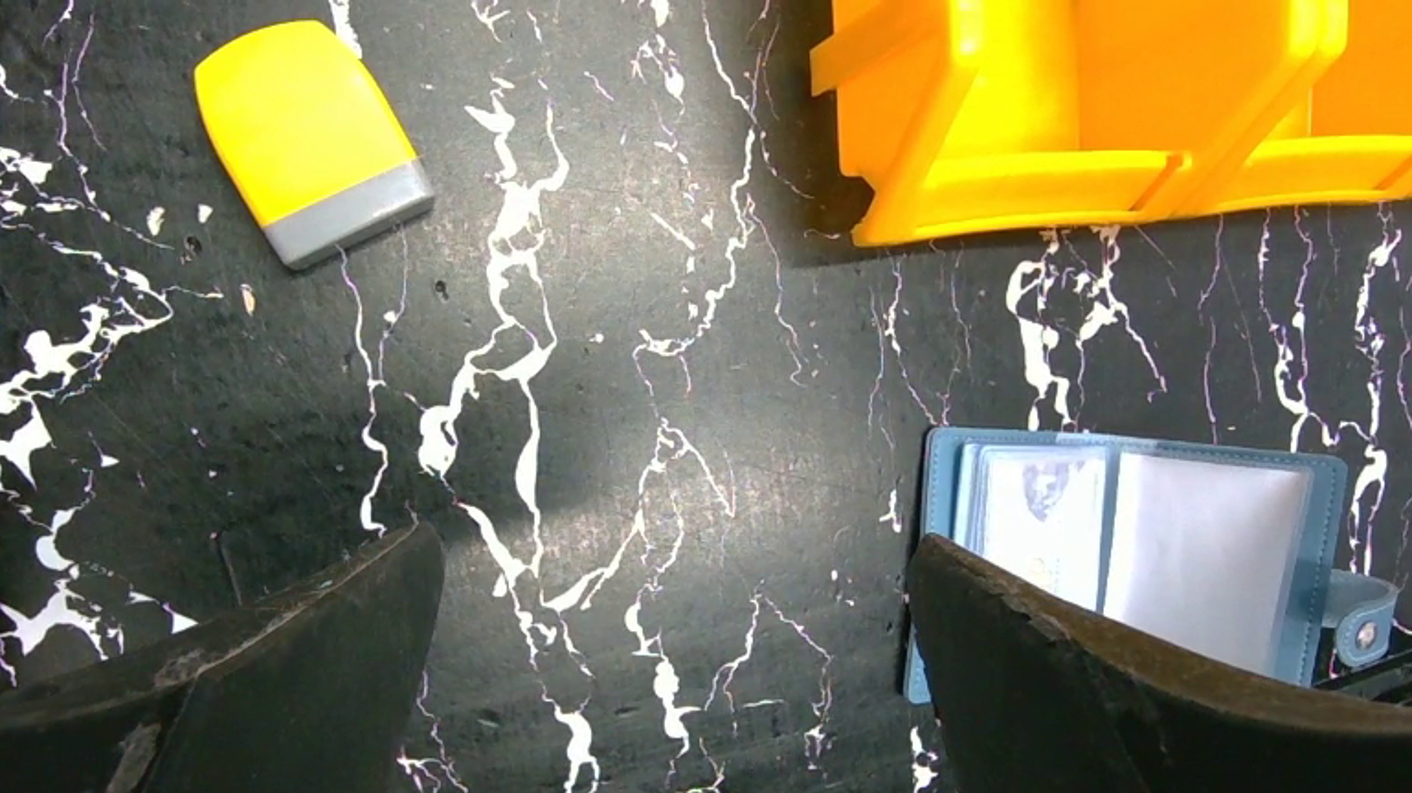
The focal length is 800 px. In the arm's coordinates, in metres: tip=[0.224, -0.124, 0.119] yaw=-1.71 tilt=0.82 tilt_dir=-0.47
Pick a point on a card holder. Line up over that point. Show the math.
Card holder: pixel (1174, 533)
Going straight down, the gripper lands at: (562, 466)
Gap right in the image ≈ 0.235 m
Gap up in the image ≈ -0.032 m
Image right, in the arm's axes = (cos(yaw), sin(yaw)) = (cos(-1.71), sin(-1.71)) = (-0.139, -0.990)
Image up, in the arm's axes = (-sin(yaw), cos(yaw)) = (0.990, -0.139)
Move = gap right × image right + gap up × image up = 0.235 × (-0.139, -0.990) + (-0.032) × (0.990, -0.139) = (-0.064, -0.228) m
Target = tip + move = (0.224, -0.124) + (-0.064, -0.228) = (0.160, -0.352) m
Length of the move = √((-0.064)² + (-0.228)²) = 0.237 m
Lined up to begin with (within 0.02 m)? 0.237 ≥ 0.02, so no
